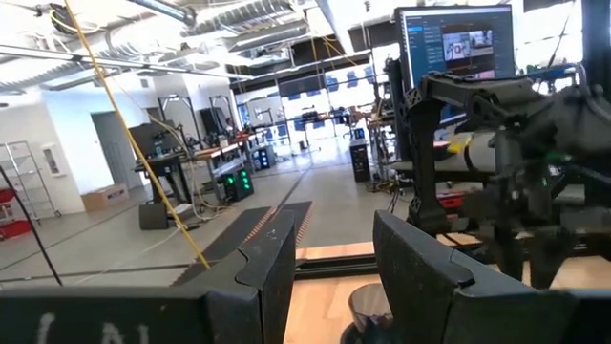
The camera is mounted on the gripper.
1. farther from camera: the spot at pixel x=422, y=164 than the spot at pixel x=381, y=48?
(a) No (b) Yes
a
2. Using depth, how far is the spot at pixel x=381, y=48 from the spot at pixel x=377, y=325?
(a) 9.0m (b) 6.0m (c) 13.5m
b
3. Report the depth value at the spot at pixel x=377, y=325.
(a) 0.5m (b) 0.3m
a
